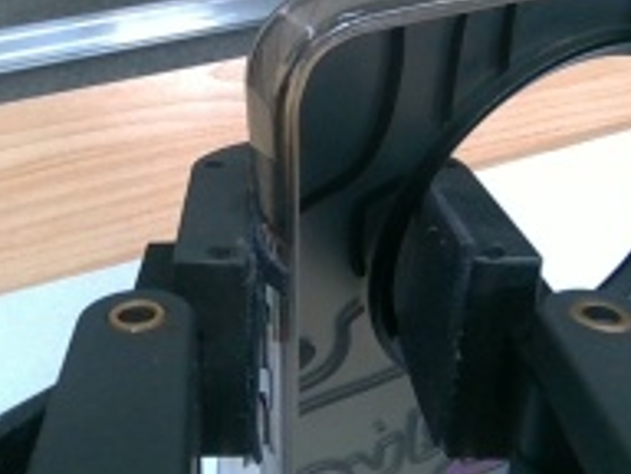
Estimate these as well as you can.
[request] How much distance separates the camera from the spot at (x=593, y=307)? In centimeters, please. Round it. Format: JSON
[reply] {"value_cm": 8}
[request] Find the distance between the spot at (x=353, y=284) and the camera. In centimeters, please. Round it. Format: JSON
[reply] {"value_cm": 10}
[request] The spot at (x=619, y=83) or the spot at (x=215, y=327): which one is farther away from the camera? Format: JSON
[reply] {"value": "spot at (x=619, y=83)"}
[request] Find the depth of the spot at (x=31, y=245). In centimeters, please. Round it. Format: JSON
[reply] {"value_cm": 28}
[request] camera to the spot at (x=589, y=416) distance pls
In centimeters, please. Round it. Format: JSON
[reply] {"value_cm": 7}
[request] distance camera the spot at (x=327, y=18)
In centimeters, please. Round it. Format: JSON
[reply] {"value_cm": 8}
